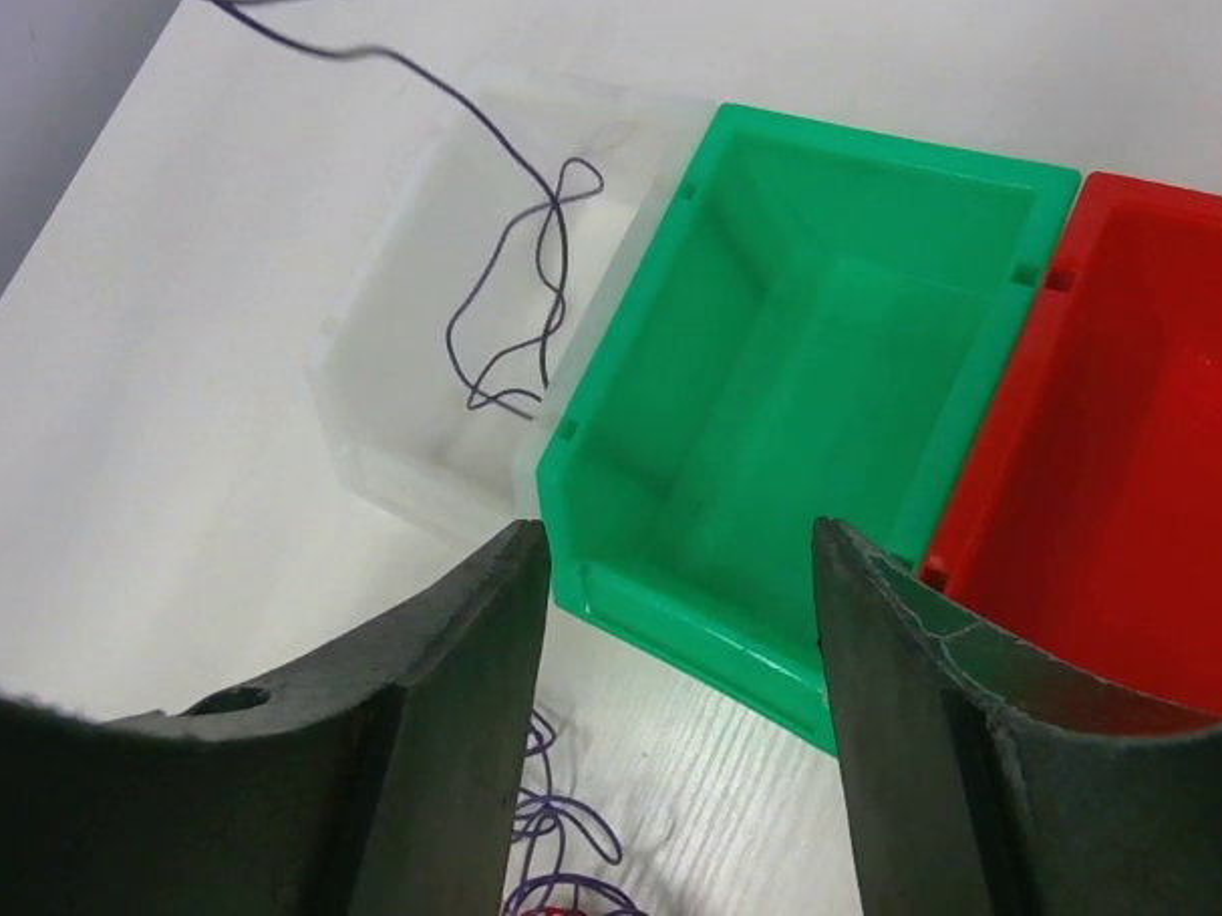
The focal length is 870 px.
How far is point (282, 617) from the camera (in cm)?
39.8
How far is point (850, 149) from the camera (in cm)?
27.1
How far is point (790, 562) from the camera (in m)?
0.32
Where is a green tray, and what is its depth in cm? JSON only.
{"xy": [780, 397], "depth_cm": 33.8}
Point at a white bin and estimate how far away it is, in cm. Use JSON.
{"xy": [383, 353], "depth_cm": 35.2}
